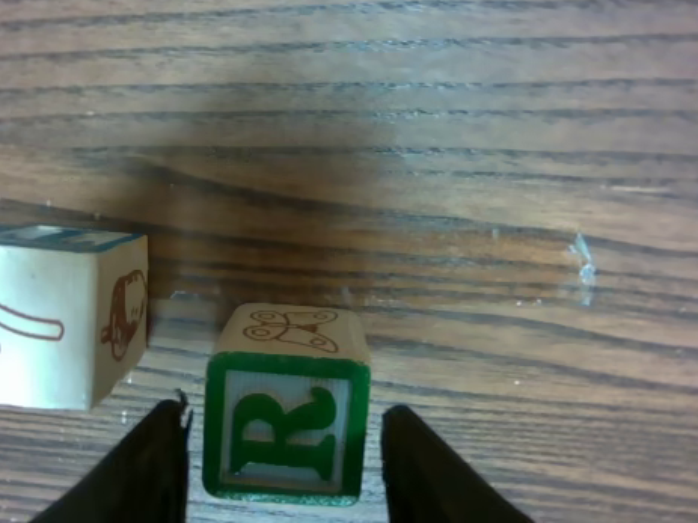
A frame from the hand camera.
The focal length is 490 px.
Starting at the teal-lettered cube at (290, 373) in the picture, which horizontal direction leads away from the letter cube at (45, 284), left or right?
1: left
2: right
2: right

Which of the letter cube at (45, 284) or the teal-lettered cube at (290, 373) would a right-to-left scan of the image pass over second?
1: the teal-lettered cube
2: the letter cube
2: the letter cube

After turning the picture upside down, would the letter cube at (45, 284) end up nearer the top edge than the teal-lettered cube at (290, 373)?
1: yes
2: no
2: no

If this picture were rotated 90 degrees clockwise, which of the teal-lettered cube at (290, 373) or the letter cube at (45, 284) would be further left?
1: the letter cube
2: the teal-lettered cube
2: the teal-lettered cube

